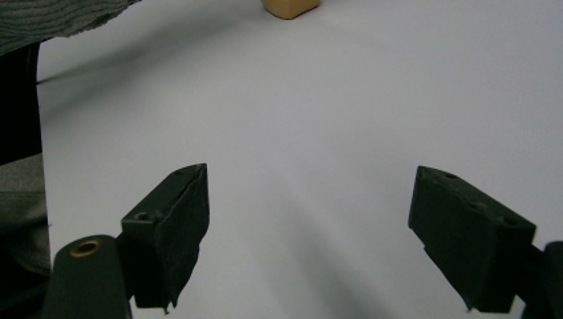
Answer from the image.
Measured from the camera, the closer of pixel (x=223, y=241) and pixel (x=356, y=287) is pixel (x=356, y=287).
Between pixel (x=233, y=39) and pixel (x=286, y=305), the more distant from the lens is pixel (x=233, y=39).
The z-distance from the camera to pixel (x=222, y=93) is 0.285 meters.
The depth of pixel (x=223, y=141) is 0.244 meters.
